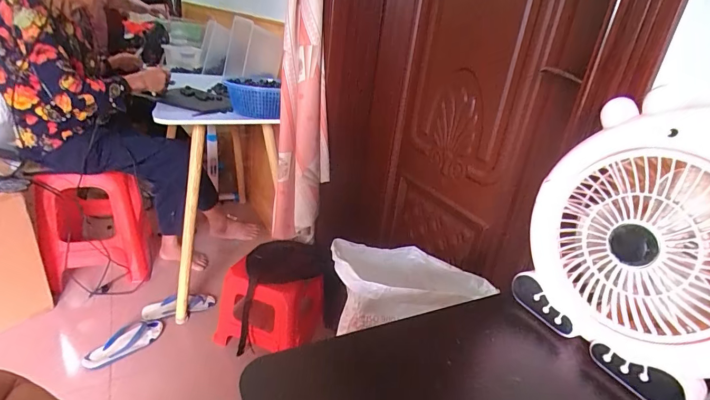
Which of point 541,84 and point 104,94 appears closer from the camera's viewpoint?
point 541,84

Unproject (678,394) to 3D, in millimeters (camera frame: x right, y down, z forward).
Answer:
(292, 176, 358)

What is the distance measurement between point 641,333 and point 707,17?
347 millimetres

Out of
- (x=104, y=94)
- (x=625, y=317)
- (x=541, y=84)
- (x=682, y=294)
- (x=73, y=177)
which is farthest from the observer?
(x=73, y=177)

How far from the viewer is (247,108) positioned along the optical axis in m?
1.43

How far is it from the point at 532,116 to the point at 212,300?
1.29m

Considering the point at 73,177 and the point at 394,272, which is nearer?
the point at 394,272

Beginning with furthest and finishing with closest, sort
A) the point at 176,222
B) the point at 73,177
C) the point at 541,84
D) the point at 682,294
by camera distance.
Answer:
1. the point at 176,222
2. the point at 73,177
3. the point at 541,84
4. the point at 682,294

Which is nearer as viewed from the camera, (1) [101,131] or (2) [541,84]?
(2) [541,84]

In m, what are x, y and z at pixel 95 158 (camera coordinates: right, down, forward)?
(-0.898, -0.145, 1.367)

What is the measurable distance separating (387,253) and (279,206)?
68.5 cm

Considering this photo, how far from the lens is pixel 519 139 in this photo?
0.89 meters

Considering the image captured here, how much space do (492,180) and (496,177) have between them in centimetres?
1.3

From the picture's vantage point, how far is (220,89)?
5.846ft

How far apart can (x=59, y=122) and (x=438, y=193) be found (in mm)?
1274

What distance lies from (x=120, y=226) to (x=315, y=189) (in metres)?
0.85

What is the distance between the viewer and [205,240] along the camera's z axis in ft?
6.01

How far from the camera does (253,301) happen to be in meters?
1.26

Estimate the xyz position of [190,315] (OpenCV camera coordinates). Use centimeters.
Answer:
(-61.5, 43.2, 147.5)

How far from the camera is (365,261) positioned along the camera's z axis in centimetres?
85.4

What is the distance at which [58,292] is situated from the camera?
4.875 feet

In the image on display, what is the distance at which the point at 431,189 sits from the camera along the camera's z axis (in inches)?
45.93

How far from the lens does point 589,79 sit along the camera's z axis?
536 mm
